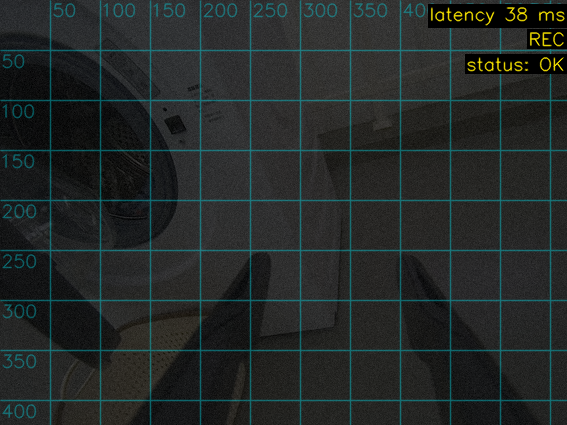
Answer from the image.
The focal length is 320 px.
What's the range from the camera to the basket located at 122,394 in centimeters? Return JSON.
{"result_cm": 60.8}

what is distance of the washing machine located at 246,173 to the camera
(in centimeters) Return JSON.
{"result_cm": 40.1}

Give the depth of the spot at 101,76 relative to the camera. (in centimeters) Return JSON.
{"result_cm": 38.1}

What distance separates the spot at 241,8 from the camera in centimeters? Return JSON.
{"result_cm": 42.0}

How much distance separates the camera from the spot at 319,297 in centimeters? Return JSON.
{"result_cm": 51.0}

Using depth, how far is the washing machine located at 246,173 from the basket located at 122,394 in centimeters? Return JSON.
{"result_cm": 49.8}

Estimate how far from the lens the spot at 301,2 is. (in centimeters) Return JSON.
{"result_cm": 93.8}

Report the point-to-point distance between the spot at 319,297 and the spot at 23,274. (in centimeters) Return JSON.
{"result_cm": 37.1}

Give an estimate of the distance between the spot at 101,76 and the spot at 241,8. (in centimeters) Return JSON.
{"result_cm": 19.3}

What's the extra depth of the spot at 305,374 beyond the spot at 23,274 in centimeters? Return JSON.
{"result_cm": 26.9}

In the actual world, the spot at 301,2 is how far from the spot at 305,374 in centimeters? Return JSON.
{"result_cm": 98.9}

